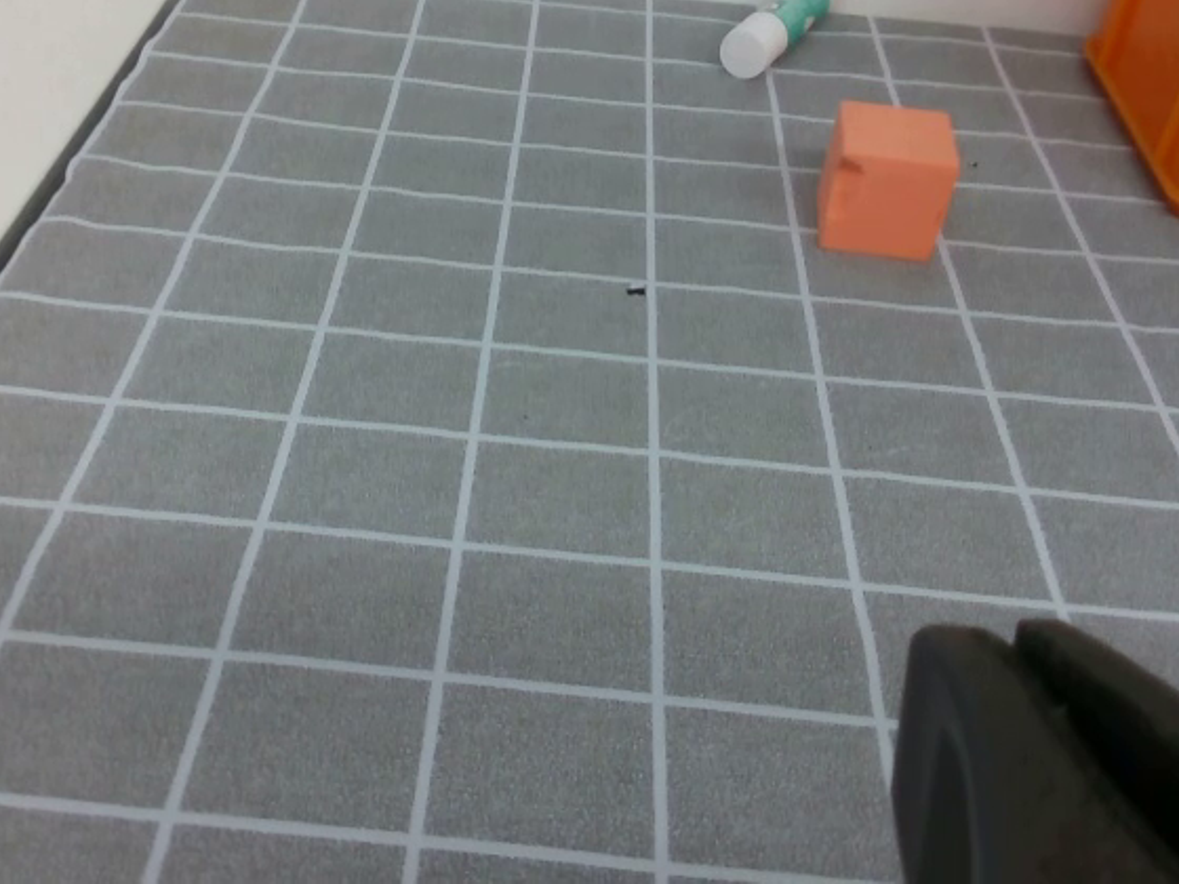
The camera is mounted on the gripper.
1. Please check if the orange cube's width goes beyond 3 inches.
no
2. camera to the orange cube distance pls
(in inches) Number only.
16.3
